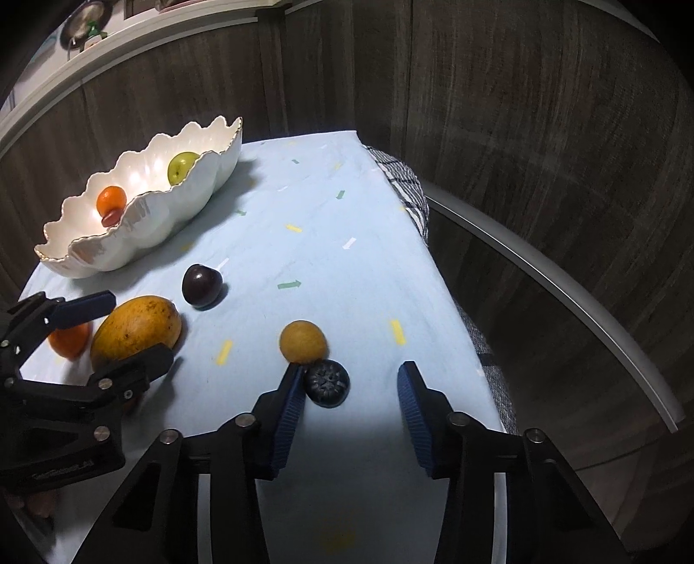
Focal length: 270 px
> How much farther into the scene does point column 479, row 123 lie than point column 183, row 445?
Roughly 164 millimetres.
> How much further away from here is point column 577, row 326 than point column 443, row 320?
Roughly 103 millimetres.
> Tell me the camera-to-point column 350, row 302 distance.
Roughly 153 millimetres.
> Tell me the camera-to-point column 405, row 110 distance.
Roughly 297 millimetres.
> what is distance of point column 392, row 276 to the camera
Roughly 163 millimetres.
